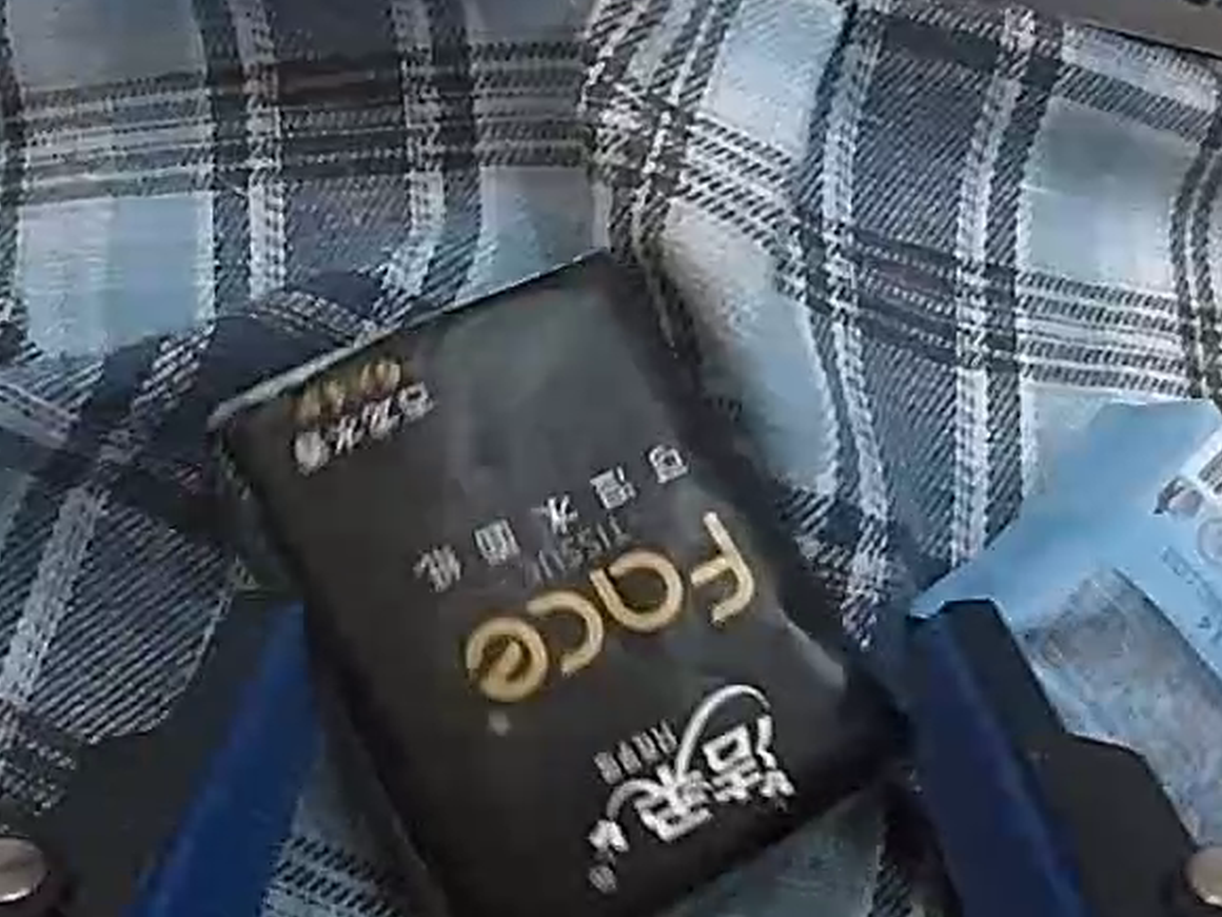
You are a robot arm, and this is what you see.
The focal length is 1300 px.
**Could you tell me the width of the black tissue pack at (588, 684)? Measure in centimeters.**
approx. 4.5 cm

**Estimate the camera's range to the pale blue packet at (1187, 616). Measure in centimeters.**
approx. 12.2 cm

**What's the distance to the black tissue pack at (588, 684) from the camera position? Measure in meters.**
approx. 0.113 m

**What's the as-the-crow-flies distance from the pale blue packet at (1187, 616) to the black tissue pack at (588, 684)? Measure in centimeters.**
approx. 6.2 cm

